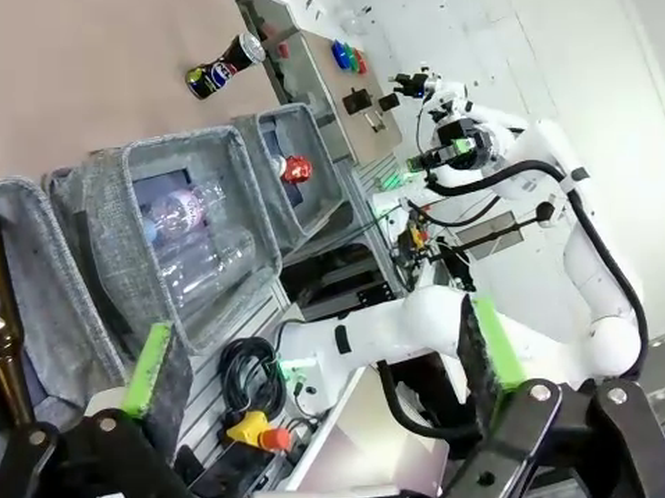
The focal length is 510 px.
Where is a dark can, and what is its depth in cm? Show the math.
Pixel: (207, 79)
Opposite edges: (189, 88), (259, 42)
Span in the image = √((259 - 189)² + (88 - 42)²) = 84 px
Actual span ≈ 14.0 cm
Depth = focal length × actual span / span in the image = 510 × 14.0 / 84 = 85.0 cm
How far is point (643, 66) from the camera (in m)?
2.92
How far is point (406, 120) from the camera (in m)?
3.49
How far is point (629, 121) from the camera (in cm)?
303.5
